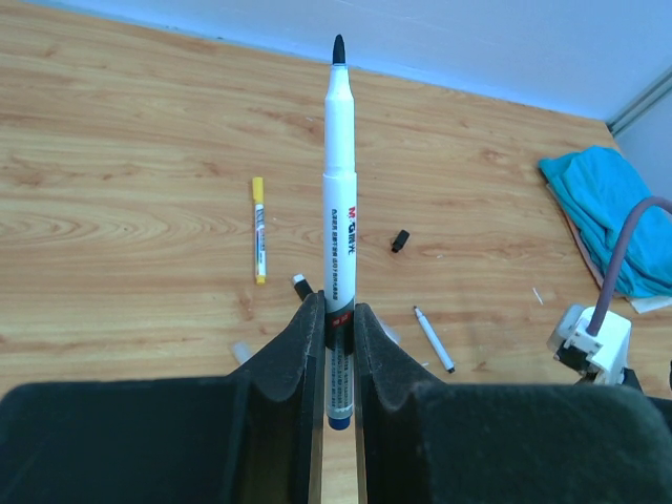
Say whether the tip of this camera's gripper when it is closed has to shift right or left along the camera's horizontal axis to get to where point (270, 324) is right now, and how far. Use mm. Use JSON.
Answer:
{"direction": "left", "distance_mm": 74}

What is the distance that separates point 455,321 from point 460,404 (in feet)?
1.623

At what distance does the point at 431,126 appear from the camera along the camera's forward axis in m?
0.677

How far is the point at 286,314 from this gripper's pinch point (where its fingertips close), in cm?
29.9

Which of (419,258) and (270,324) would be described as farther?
(419,258)

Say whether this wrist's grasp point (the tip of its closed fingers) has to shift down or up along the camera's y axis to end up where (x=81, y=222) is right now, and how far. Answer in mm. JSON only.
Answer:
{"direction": "up", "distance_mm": 53}

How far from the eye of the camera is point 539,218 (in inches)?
25.81

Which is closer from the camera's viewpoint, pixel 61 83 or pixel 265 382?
pixel 265 382

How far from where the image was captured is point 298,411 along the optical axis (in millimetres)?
69

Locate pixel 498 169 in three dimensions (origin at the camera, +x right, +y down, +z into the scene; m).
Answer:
(0.260, -0.144, 0.683)

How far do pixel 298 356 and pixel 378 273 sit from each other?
41.6 centimetres

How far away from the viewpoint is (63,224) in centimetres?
40.6

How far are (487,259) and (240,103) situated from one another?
1.331ft

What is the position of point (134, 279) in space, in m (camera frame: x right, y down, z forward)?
(-0.206, 0.024, 0.404)

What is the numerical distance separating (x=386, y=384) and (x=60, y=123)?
53.4 centimetres

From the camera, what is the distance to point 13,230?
38.8 centimetres

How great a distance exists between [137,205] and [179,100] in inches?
6.77

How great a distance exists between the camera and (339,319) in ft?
0.434

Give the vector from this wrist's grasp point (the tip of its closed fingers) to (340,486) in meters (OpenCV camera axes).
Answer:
(-0.001, 0.195, 0.227)

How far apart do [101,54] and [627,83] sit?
94.6 centimetres

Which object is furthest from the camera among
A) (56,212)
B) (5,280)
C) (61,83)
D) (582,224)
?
(582,224)

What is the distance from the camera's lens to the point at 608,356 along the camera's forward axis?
0.981 ft

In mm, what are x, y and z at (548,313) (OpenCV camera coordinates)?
(285, 80, 564)

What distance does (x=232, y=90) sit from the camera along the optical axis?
1.869 ft

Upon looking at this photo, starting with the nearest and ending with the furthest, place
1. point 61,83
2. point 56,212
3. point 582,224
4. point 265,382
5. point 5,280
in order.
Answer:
point 265,382
point 5,280
point 56,212
point 61,83
point 582,224

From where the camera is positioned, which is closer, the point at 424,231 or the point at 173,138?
the point at 173,138

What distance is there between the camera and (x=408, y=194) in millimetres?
585
